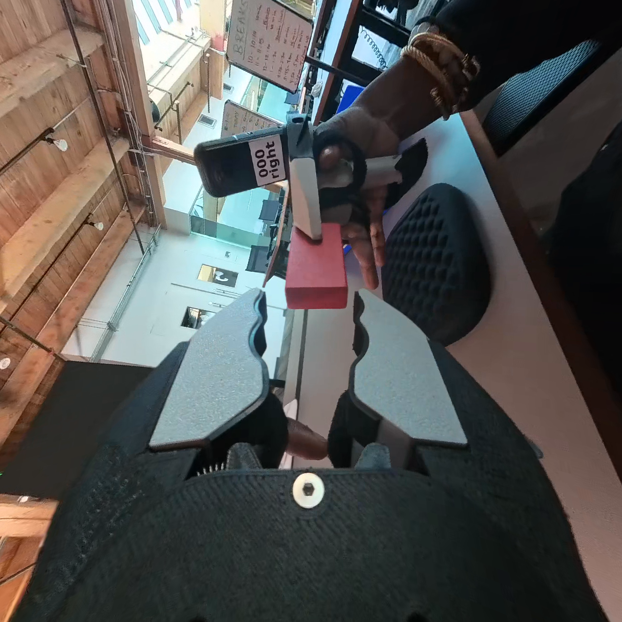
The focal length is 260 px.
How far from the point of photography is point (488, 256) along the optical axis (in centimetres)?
21.6

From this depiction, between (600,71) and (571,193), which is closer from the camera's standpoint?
(571,193)

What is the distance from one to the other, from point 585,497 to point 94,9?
17.038 feet

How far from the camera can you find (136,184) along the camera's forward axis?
190.95 inches

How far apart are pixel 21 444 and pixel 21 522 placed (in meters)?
2.39

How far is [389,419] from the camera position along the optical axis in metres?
0.07

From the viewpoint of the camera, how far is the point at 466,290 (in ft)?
0.68

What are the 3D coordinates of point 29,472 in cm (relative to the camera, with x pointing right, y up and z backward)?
(-60.0, -34.4, -55.7)

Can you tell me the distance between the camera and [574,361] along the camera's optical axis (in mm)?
149

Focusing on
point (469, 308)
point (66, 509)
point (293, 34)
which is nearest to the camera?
point (66, 509)

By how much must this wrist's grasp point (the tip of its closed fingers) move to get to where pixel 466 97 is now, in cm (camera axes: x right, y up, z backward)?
(13.5, 17.5, -8.2)

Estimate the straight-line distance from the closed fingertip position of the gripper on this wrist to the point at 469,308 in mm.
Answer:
141

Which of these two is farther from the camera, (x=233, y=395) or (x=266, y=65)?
(x=266, y=65)

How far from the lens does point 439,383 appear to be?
0.08 m

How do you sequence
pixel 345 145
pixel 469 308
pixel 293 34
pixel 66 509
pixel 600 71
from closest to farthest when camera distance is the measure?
1. pixel 66 509
2. pixel 345 145
3. pixel 469 308
4. pixel 600 71
5. pixel 293 34

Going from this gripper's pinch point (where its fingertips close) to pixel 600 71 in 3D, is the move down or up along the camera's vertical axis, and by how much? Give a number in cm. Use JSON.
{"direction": "up", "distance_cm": 47.8}

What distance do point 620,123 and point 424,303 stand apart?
19.3 cm

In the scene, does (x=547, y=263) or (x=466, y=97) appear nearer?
(x=547, y=263)

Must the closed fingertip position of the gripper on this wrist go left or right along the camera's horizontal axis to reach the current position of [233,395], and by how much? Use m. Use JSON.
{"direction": "left", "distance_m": 0.021}

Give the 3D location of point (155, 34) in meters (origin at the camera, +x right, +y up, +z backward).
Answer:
(-2.619, 4.636, -4.381)

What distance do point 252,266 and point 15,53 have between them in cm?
290.8

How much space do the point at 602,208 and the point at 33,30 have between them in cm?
464.4

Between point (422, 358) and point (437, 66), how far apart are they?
25.8 centimetres

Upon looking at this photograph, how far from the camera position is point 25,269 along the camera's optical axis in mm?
2777

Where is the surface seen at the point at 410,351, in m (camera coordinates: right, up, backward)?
(0.033, -0.014, -0.087)

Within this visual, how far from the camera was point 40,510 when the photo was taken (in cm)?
200.1

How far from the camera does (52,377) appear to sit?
13.230 ft
